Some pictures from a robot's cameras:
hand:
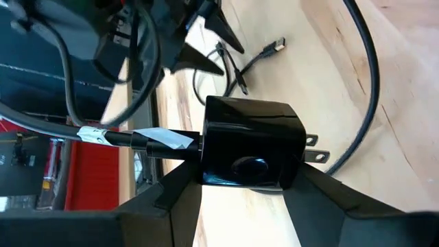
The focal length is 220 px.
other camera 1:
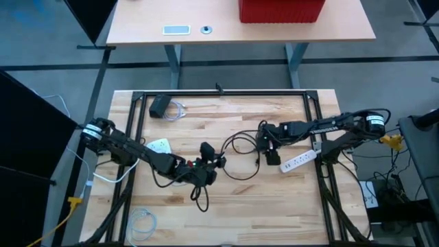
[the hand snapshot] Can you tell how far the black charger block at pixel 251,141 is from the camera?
3.3 inches.
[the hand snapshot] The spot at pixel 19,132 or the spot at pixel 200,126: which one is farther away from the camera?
The spot at pixel 19,132.
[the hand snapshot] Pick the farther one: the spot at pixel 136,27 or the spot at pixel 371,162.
The spot at pixel 136,27.
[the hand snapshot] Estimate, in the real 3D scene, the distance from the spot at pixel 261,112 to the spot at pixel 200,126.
13.0 inches.
